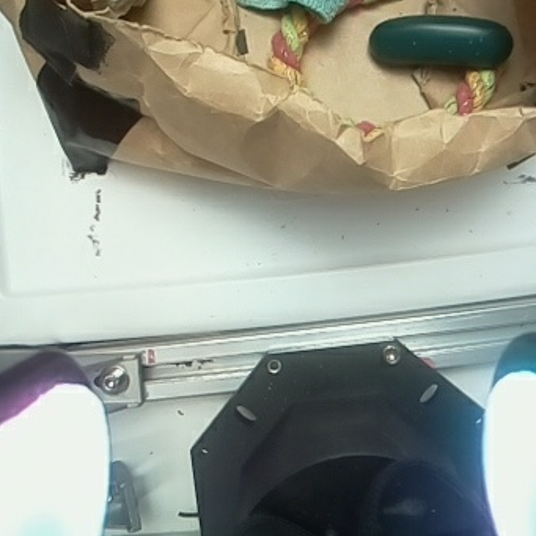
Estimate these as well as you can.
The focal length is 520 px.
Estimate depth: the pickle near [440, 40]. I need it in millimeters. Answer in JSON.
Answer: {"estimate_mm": 275}
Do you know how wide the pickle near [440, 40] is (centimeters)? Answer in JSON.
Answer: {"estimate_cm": 2.7}
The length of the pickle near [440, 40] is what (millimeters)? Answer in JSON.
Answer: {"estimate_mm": 77}
